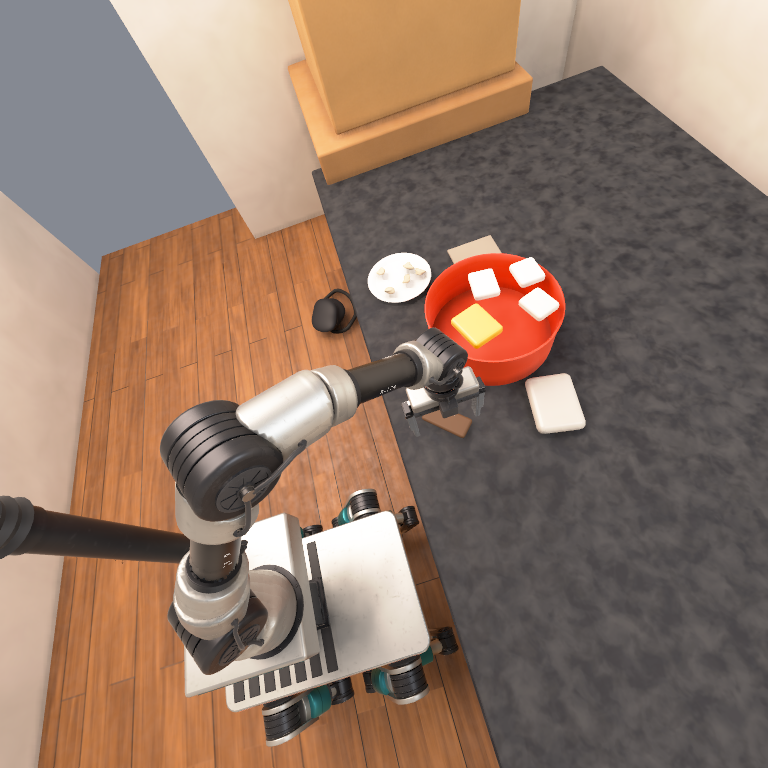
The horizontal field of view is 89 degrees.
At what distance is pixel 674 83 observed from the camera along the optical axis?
166.7 cm

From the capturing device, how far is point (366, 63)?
4.560 feet

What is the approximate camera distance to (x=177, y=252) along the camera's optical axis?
9.137 ft

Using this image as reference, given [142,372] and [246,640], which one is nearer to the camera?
[246,640]

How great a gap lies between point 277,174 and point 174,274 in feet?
3.310

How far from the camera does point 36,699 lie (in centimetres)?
157.0

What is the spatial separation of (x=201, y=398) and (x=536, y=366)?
181.1 centimetres

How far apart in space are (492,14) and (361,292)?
1.097 metres

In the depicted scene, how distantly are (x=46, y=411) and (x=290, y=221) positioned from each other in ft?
5.945

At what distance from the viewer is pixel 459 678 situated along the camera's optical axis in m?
1.383

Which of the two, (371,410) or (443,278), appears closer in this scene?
(443,278)

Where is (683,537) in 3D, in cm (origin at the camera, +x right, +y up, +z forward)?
(65.8, -33.7, 84.8)

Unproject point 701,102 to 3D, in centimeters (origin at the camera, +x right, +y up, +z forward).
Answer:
(130.2, 115.4, 158.2)

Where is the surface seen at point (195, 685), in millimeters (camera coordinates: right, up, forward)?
(-346, -553, 707)

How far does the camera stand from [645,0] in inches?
65.71

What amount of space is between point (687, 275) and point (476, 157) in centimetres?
89.0

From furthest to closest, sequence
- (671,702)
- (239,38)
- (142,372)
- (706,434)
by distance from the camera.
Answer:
(142,372) → (239,38) → (706,434) → (671,702)

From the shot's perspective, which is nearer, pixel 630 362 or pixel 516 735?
pixel 516 735

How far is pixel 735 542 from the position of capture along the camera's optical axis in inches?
32.54

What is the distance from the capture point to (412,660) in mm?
1017

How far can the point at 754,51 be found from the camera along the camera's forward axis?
1346 millimetres

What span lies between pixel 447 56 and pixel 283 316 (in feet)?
4.807

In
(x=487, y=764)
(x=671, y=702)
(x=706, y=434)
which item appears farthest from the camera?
(x=487, y=764)
